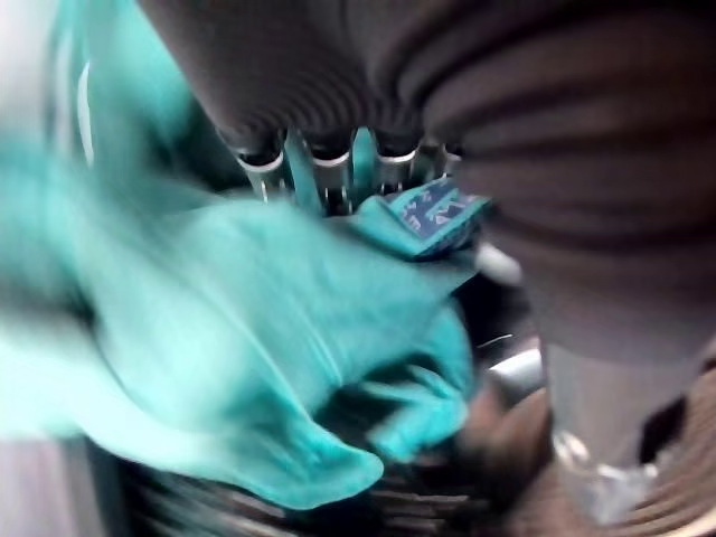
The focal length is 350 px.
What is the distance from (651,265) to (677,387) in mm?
35

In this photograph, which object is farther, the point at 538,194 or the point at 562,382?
the point at 562,382

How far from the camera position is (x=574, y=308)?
0.230 ft

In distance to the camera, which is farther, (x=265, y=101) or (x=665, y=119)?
(x=265, y=101)

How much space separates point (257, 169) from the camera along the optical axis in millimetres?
104

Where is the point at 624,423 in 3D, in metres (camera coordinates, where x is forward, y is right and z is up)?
(0.085, 0.063, -0.033)

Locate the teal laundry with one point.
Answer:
[247,337]

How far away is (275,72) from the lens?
0.07 m

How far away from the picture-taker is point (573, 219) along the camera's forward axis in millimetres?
60

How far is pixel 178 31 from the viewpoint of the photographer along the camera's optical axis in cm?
6.0

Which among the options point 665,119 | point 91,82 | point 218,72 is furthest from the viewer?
point 91,82

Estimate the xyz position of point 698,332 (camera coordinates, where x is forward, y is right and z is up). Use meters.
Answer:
(0.064, 0.061, -0.008)

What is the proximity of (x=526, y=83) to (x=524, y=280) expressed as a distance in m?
0.04

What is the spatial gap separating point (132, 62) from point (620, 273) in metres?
0.17

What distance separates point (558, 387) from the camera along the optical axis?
0.09 metres

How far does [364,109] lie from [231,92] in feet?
0.09

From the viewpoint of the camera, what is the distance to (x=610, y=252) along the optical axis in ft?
0.20

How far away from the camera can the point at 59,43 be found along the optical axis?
129 millimetres
